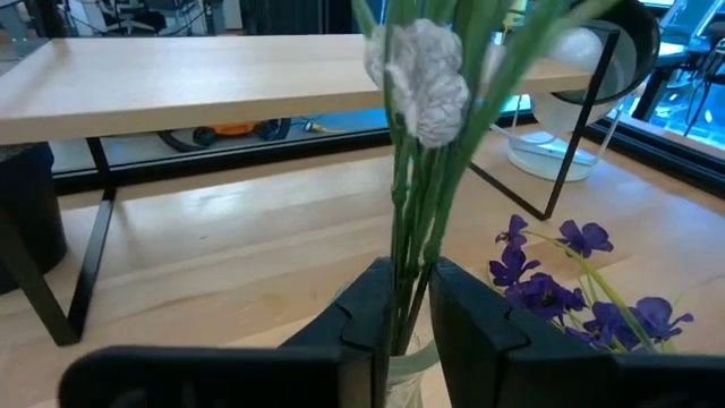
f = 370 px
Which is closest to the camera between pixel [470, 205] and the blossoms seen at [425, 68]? blossoms seen at [425, 68]
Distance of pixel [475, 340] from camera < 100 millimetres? yes
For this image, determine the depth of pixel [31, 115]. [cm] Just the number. 16.5
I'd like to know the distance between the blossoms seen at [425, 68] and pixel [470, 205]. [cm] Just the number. 33.9
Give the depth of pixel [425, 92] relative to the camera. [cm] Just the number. 7.2
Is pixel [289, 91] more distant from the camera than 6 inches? yes
